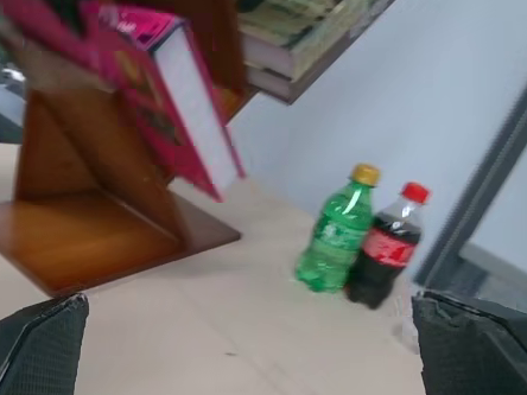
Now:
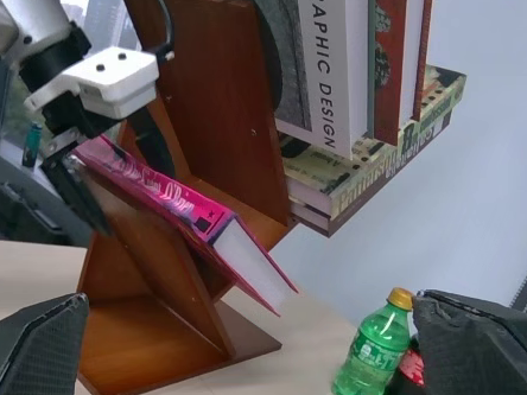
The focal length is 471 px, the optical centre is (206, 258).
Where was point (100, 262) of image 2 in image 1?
[37, 151]
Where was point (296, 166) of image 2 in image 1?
[252, 21]
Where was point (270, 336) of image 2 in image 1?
[228, 226]
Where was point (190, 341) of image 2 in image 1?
[145, 233]
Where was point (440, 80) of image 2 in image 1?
out of view
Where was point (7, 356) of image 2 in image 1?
on the gripper
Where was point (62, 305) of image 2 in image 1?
on the gripper
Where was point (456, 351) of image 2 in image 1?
on the gripper
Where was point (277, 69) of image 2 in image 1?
out of view
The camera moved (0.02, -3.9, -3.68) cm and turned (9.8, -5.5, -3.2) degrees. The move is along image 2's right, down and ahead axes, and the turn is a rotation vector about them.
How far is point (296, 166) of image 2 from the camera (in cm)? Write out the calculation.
Match in image 1: (252, 21)
Lens distortion: small
Corrected for the turn = (252, 21) rotated by (-9.8, 5.5, 3.2) degrees = (304, 116)
Shift in y = 116 - 166 = -50 px
Pixels from centre = 116 - 258 = -142 px
Depth = (focal length * move down - pixels from centre * move ahead) / shift = (471 * (-3.9) - (-142) * (-3.68)) / (-50) = (-1836.9 - 522.56) / (-50) = -2359.46 / (-50) = 47.2 cm
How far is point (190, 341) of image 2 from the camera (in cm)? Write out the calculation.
Match in image 1: (145, 233)
Lens distortion: small
Corrected for the turn = (145, 233) rotated by (-9.8, 5.5, 3.2) degrees = (190, 312)
Shift in y = 312 - 341 = -29 px
Pixels from centre = 312 - 258 = 54 px
Depth = (focal length * move down - pixels from centre * move ahead) / shift = (471 * (-3.9) - 54 * (-3.68)) / (-29) = (-1836.9 - (-198.72)) / (-29) = -1638.18 / (-29) = 56.5 cm
